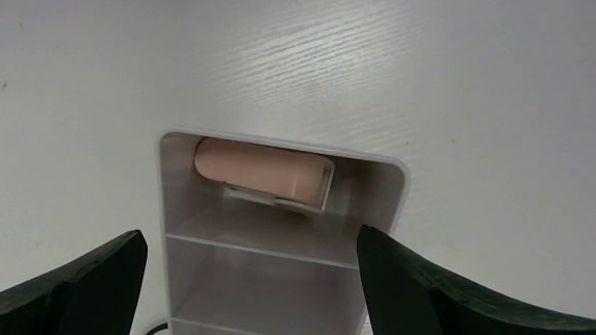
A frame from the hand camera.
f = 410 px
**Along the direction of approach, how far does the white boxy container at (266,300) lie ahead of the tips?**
Roughly 23 mm ahead of the tips.

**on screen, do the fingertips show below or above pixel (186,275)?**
The fingertips appear above pixel (186,275) in the picture.

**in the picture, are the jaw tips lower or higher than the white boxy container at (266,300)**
In the picture, the jaw tips appear higher than the white boxy container at (266,300).

